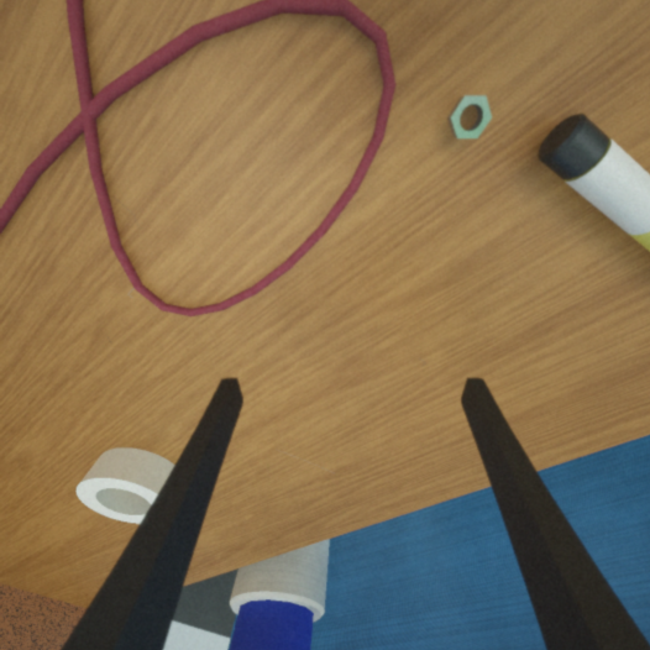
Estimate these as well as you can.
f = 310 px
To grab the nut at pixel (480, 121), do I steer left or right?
The nut at pixel (480, 121)? right.
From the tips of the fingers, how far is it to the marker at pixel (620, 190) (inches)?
3.7 inches from the fingertips.
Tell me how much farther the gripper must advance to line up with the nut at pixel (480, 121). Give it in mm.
37 millimetres in the pointing direction.
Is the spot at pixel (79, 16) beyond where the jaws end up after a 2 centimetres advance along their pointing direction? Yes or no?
Yes.
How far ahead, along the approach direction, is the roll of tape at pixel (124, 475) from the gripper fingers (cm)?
Close to 2.6 centimetres.
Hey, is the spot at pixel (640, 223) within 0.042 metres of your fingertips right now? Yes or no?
No.
